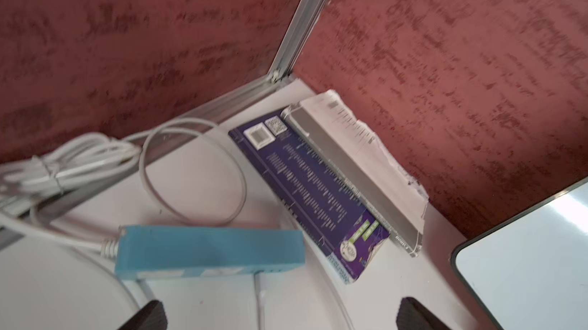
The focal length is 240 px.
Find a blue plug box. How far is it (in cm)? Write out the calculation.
Position in the image: (209, 254)
Edge pixels: (102, 254), (305, 254)
Apparent size = 305 − 102 = 203 px
True size ≈ 18.1 cm
Depth = focal length × true size ÷ apparent size = 240 × 18.1 ÷ 203 = 21.4 cm
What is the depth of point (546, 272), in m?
0.278
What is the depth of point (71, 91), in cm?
19.9
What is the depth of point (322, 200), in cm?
31.5
